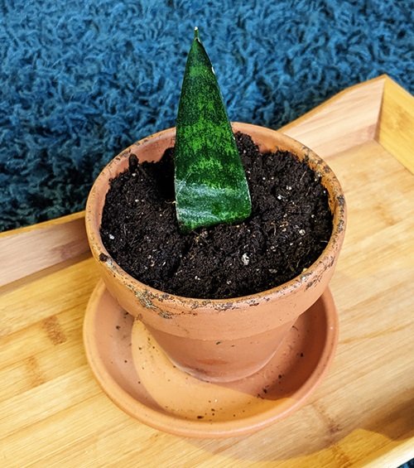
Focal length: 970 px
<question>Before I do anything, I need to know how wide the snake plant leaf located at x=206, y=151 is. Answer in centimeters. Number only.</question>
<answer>2.8</answer>
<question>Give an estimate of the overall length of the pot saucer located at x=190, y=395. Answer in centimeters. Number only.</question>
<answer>11.7</answer>
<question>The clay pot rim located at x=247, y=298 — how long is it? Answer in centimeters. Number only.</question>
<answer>11.7</answer>
